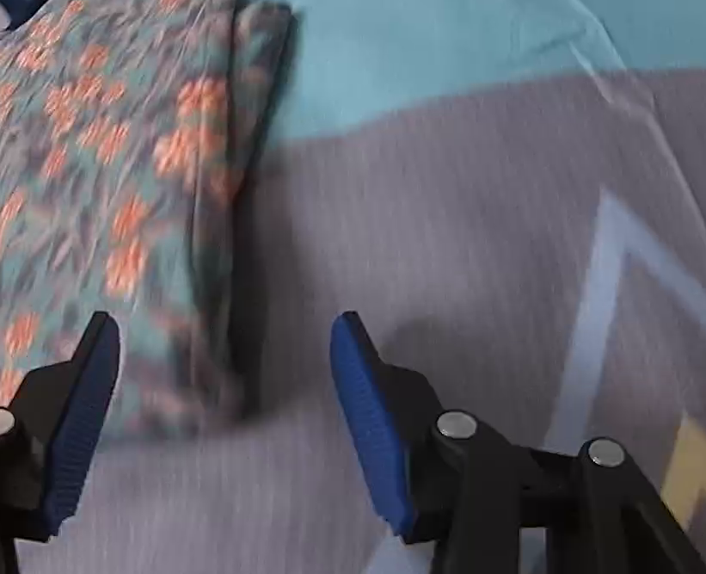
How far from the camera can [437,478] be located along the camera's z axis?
8.0 cm

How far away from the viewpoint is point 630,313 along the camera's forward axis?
12.1 cm

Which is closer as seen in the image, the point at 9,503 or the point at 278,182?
the point at 9,503

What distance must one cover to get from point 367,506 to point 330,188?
0.09 meters

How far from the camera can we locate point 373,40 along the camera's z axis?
0.599 ft

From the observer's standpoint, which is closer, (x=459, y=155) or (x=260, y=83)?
(x=459, y=155)

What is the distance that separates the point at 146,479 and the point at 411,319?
8.7cm

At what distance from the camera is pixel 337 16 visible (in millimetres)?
194

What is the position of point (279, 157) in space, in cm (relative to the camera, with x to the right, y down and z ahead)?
(-2.4, -4.4, 17.3)

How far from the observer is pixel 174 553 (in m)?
0.13

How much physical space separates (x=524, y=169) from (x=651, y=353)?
2.49 inches

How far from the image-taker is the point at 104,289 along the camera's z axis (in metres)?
0.14

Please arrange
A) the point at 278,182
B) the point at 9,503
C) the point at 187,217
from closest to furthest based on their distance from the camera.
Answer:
1. the point at 9,503
2. the point at 187,217
3. the point at 278,182

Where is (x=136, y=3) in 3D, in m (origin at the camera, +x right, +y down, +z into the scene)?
(-0.118, -0.159, 0.249)

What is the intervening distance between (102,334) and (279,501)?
62mm

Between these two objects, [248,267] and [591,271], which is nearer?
[591,271]

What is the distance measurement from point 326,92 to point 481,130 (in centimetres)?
5.9

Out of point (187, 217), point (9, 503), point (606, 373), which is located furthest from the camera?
point (187, 217)

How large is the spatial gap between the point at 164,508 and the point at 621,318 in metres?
0.13

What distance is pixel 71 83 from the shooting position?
0.743 ft

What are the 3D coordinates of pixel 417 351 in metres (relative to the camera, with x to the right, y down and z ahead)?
(0.017, 0.017, 0.134)

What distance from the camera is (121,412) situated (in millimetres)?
145

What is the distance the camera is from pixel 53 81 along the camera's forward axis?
0.766ft
